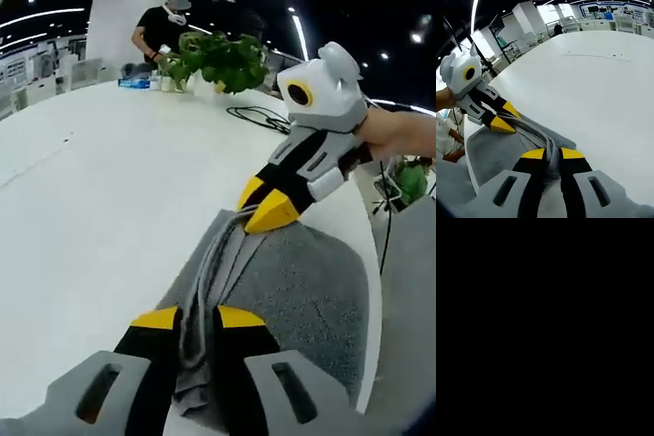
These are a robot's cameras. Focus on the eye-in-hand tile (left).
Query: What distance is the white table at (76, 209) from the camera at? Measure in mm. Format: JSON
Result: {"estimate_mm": 168}
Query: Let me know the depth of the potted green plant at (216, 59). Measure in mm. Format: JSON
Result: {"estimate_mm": 458}
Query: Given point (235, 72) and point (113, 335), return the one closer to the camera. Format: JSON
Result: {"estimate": "point (113, 335)"}
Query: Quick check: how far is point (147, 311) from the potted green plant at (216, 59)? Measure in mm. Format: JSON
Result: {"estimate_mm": 666}
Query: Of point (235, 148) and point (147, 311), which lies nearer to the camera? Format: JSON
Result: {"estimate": "point (147, 311)"}
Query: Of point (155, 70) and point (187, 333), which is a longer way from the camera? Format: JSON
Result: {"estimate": "point (155, 70)"}
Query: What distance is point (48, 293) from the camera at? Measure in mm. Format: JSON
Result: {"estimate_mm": 103}
